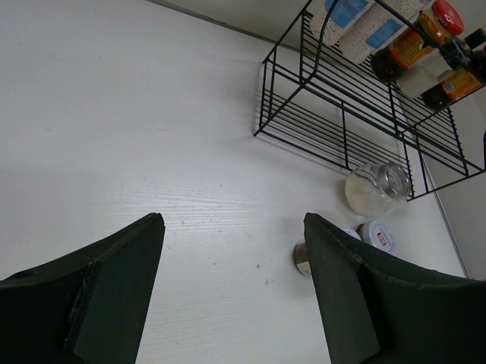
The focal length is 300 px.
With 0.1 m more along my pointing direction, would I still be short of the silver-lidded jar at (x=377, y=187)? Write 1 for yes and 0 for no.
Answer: 1
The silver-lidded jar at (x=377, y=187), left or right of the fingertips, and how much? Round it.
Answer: Right by 0.24 m
